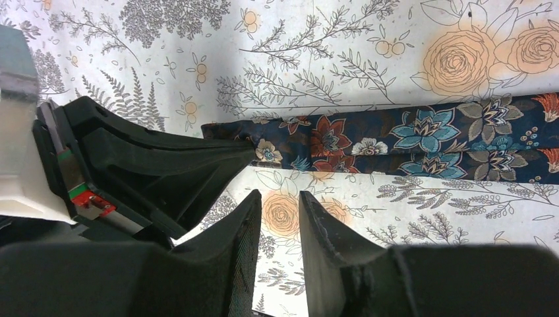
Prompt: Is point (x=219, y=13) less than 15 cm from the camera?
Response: no

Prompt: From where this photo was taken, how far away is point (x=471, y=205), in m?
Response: About 0.196 m.

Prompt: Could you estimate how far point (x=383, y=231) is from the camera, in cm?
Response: I'd say 22.2 cm.

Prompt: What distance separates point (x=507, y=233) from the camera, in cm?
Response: 19.2 cm.

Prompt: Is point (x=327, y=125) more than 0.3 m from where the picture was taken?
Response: no

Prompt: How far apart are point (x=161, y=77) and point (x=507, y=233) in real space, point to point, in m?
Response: Around 0.306 m, point to point.

